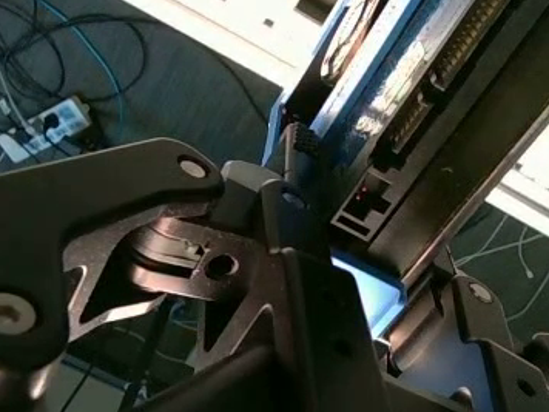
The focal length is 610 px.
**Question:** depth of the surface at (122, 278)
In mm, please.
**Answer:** Around 116 mm

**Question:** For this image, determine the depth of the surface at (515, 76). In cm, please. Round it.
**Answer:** Around 12 cm

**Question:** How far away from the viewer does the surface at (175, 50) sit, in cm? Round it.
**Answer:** Around 136 cm

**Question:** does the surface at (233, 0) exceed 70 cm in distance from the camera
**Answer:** No

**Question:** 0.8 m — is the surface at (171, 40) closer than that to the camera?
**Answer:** No

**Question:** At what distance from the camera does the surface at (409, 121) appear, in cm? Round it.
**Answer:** Around 13 cm

